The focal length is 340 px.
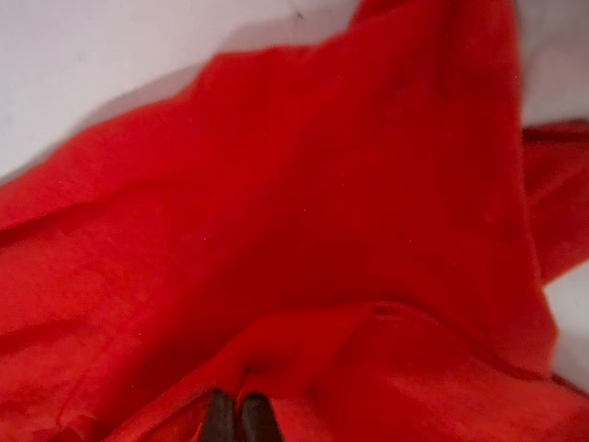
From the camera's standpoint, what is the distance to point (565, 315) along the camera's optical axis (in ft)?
0.459

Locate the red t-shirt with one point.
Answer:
(239, 194)

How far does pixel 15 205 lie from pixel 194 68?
0.098 meters

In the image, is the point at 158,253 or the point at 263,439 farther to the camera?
the point at 158,253

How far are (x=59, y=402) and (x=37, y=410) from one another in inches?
0.49

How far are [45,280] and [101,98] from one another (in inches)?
3.14

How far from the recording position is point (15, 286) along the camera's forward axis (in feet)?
0.433

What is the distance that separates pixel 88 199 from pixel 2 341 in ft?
0.252

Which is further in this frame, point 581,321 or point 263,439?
point 581,321

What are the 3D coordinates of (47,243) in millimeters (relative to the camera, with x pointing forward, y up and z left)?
(130, -9, 106)

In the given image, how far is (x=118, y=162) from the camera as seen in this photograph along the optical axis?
0.126 m

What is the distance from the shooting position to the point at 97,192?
13.0 centimetres

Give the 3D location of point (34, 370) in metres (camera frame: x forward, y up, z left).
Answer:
(0.134, -0.062, 0.115)

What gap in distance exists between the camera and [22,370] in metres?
0.134

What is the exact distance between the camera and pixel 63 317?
0.442 ft

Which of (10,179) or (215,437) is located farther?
(10,179)

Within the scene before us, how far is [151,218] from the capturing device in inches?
5.15

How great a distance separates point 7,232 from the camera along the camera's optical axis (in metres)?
0.135
